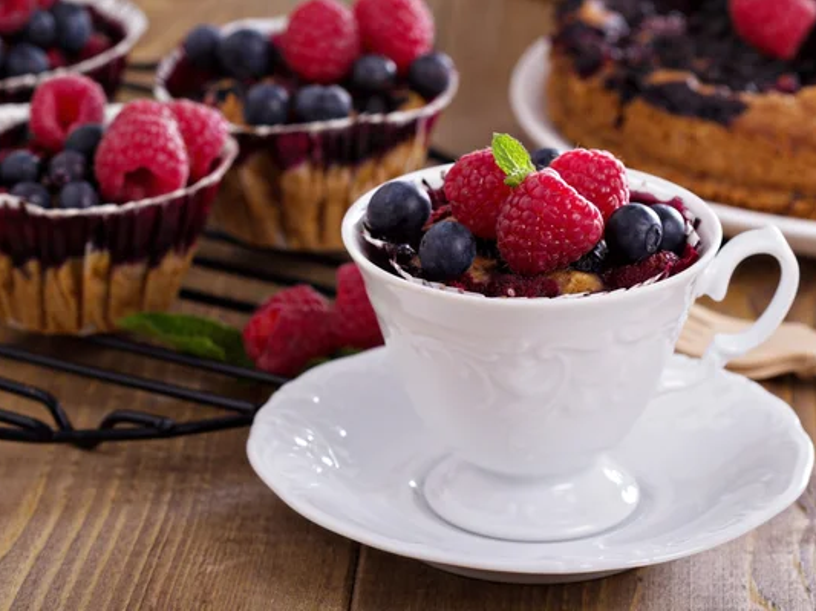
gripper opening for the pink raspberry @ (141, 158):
1 in
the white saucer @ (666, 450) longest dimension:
5 in
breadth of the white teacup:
3 in
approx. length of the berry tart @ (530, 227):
3 in
